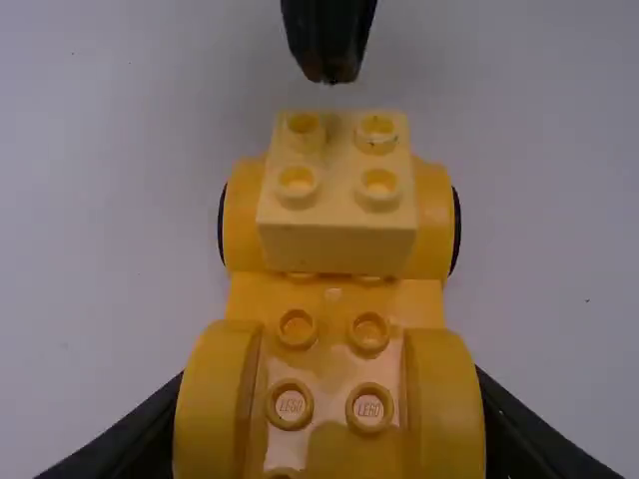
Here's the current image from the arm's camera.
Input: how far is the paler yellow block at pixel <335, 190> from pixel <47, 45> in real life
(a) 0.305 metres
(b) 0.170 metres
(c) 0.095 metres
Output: b
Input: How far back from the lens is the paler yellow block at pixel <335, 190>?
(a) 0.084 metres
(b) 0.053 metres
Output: a
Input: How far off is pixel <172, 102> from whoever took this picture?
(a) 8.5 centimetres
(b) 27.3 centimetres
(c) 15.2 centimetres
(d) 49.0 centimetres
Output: c
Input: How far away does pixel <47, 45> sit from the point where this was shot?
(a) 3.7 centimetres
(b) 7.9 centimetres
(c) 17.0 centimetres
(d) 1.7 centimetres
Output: c
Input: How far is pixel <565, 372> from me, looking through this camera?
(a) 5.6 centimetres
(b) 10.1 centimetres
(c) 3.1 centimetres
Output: b
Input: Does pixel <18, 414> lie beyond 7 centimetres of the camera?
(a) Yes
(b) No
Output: a
